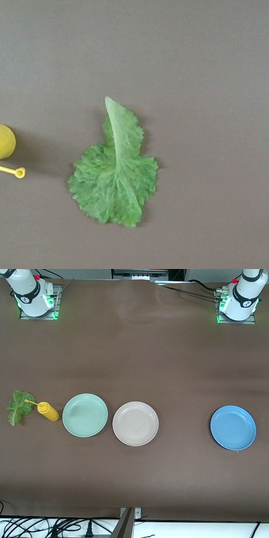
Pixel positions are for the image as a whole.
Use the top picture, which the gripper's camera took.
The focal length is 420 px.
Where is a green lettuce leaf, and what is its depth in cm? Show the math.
Position in the image: (115, 166)
Endpoints: (94, 219), (140, 124)
Size in the image = √((140 - 94)² + (219 - 124)²) = 106 px
Real size ≈ 14.4 cm
Distance from the camera = focal length · real size / size in the image = 420 · 14.4 / 106 = 57.1 cm
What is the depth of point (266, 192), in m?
0.578
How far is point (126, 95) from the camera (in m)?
0.556
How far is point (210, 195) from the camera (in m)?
0.579
